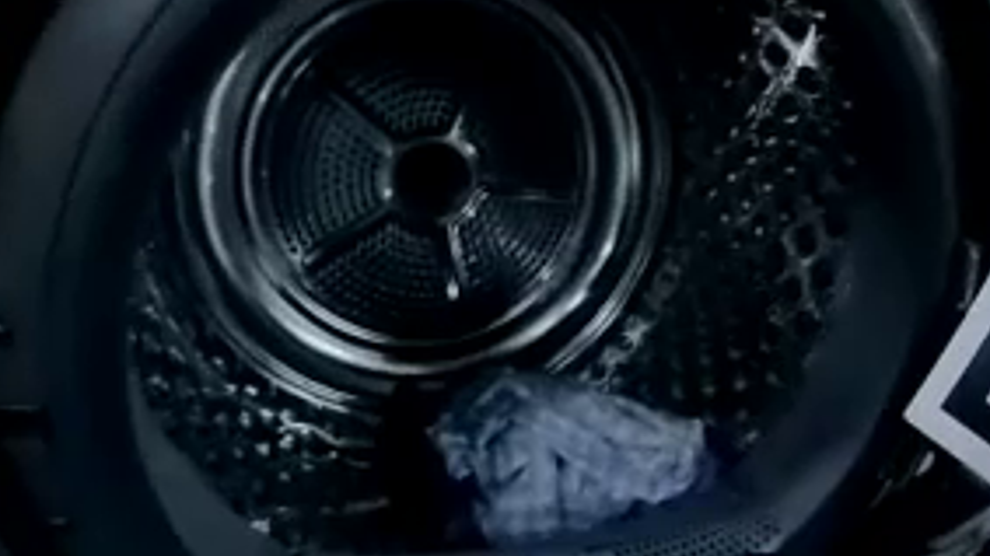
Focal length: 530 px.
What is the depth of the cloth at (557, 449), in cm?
47.1
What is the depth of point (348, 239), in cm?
59.8
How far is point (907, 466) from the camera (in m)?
0.282
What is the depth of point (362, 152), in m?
0.567
